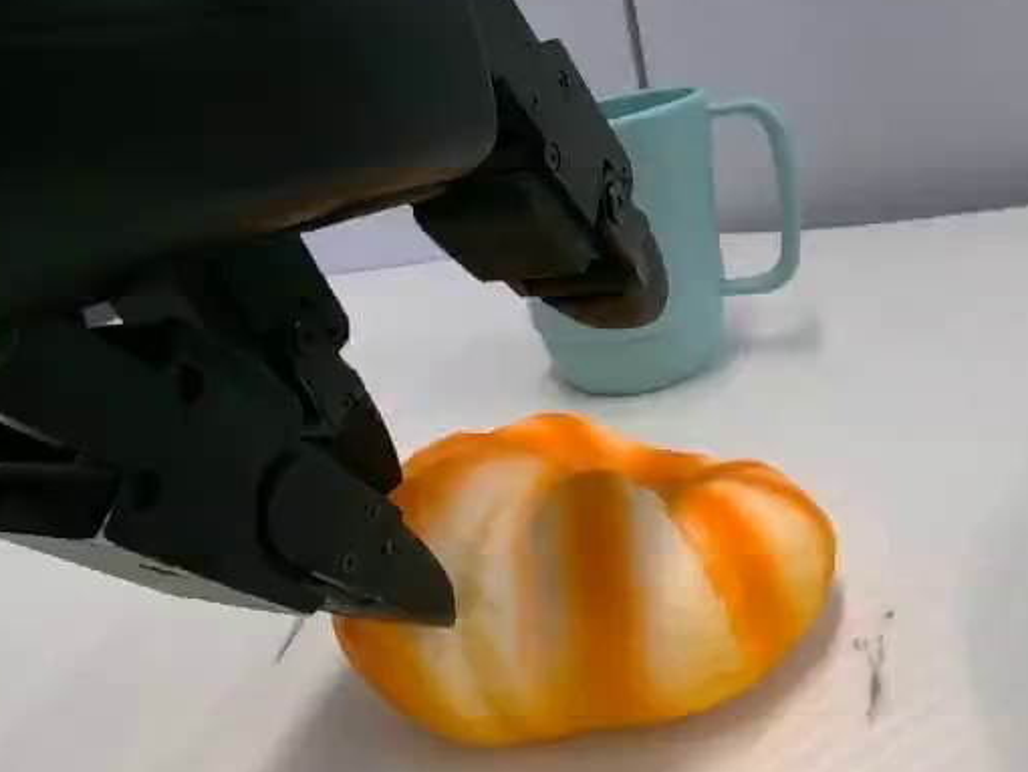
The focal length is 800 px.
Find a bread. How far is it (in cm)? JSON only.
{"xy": [595, 573], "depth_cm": 13.9}
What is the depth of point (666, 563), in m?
0.139
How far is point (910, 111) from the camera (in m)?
0.414
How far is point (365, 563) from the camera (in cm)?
11.7
